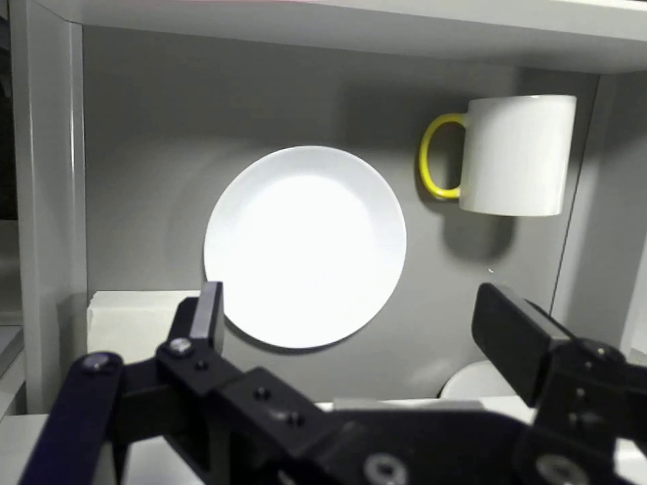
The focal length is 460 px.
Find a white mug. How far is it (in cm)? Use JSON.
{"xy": [516, 159], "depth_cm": 37.9}
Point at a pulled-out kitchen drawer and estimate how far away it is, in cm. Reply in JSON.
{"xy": [50, 169], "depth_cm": 34.6}
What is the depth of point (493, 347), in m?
0.149
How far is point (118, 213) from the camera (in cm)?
40.3
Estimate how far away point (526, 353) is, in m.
0.128
